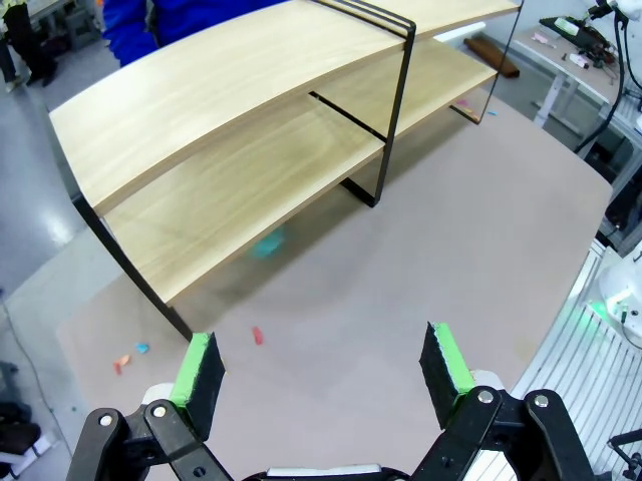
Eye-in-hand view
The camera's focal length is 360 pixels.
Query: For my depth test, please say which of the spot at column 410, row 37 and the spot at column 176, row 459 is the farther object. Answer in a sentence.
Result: The spot at column 410, row 37 lies farther out.
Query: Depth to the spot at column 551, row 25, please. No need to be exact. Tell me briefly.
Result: Depth: 155 cm.
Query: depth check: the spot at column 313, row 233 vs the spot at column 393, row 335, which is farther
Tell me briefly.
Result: The spot at column 313, row 233.
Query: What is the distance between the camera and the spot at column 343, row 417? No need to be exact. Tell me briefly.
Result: Estimated at 48 cm.
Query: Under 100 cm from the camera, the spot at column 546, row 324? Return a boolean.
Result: True
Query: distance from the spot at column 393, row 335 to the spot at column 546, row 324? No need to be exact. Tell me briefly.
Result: Looks like 29 cm.
